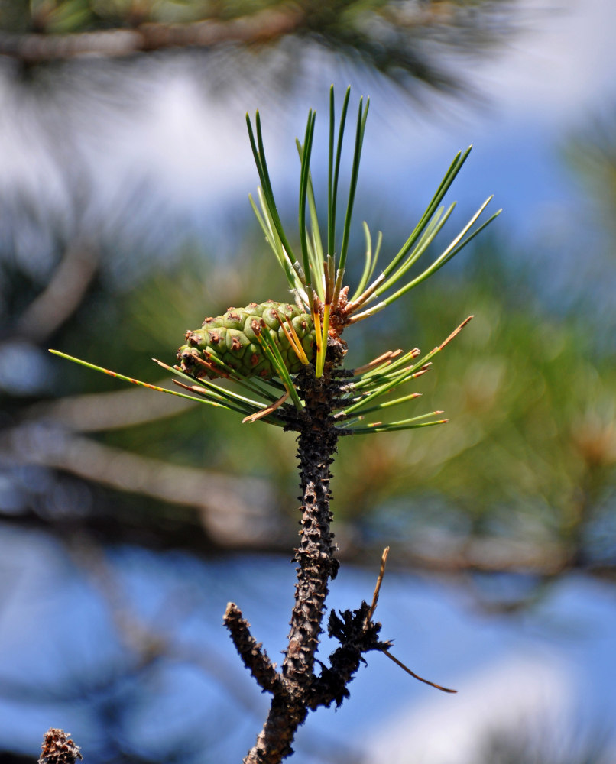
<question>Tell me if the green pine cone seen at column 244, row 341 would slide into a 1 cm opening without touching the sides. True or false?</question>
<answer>False</answer>
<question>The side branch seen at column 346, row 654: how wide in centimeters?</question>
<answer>1.5</answer>
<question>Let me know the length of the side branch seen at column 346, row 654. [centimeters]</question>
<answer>3.8</answer>
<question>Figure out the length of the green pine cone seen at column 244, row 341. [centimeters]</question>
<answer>4.9</answer>
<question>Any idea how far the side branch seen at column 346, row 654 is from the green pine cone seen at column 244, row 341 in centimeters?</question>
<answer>11.4</answer>
